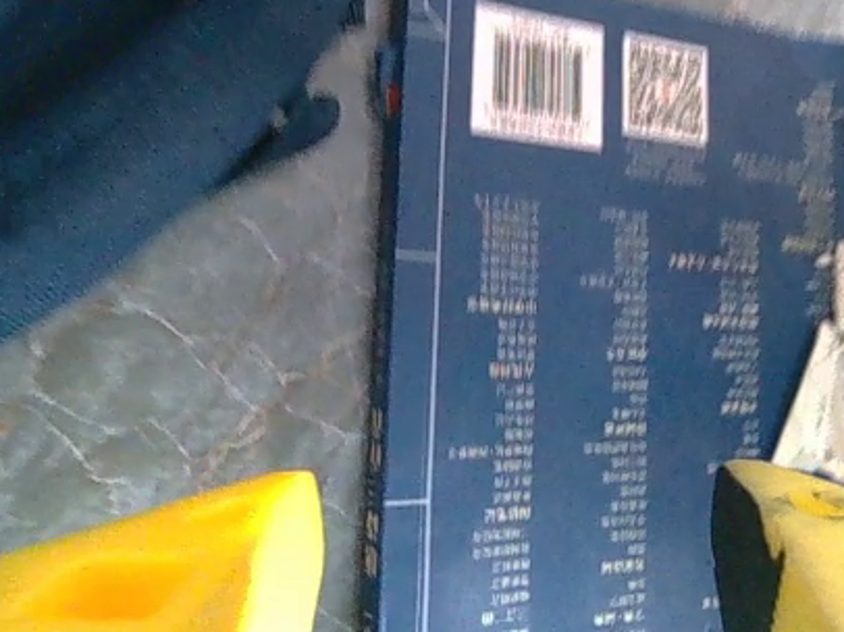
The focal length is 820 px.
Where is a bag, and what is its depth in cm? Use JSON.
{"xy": [90, 5], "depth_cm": 9.9}
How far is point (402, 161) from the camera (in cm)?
17.1
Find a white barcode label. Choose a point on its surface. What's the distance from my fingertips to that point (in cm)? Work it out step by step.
Where the fingertips would meet: pixel (513, 506), depth ≈ 9.4 cm
White barcode label: pixel (539, 67), depth ≈ 18.8 cm
Ahead = object depth - fingertip depth = 18.8 - 9.4 = 9.4 cm
Right of the fingertips ≈ 0.7 cm
Down from the fingertips ≈ -6.6 cm
Distance = sqrt(ahead^2 + right^2 + down^2) = sqrt(9.4^2 + 0.7^2 + (-6.6)^2) = 11.5 cm
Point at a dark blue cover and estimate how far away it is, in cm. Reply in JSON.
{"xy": [608, 296], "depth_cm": 18.8}
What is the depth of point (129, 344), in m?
0.149
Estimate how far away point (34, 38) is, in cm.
9.6
